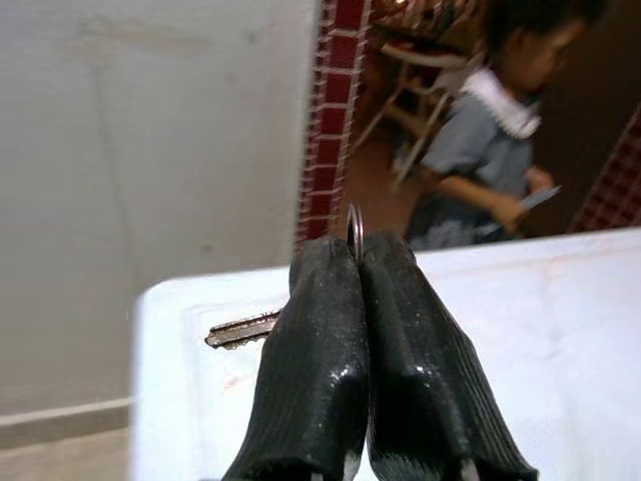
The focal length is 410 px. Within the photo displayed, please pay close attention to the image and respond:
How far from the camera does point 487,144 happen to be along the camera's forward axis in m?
0.815

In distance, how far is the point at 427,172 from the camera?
85.1cm

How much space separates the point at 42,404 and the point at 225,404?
2.768ft

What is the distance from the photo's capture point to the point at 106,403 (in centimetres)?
84.4

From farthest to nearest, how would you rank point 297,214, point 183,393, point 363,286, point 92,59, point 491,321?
1. point 297,214
2. point 92,59
3. point 491,321
4. point 183,393
5. point 363,286

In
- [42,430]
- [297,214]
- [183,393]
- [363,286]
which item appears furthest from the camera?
[42,430]

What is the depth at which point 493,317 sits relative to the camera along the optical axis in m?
0.284

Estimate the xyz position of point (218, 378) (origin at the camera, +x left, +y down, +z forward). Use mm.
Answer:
(54, 75, 210)

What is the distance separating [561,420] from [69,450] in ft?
3.236

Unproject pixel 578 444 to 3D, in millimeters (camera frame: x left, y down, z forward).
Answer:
(-132, 108, 207)

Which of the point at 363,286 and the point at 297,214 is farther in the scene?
the point at 297,214

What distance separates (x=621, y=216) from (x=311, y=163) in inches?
36.13

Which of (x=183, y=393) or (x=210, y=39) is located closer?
(x=183, y=393)

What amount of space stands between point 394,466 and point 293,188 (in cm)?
65.2

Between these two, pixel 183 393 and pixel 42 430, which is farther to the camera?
pixel 42 430

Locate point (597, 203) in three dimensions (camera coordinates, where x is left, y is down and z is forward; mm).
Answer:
(-779, -87, 1134)

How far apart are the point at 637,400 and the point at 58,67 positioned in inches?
26.94

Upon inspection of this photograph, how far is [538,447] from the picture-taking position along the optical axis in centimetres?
20.2

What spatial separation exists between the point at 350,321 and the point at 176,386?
0.567ft

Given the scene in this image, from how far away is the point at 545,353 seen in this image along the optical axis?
0.261 meters

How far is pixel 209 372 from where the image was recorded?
21.2 centimetres

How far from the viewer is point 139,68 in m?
0.552

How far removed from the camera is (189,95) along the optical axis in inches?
23.04
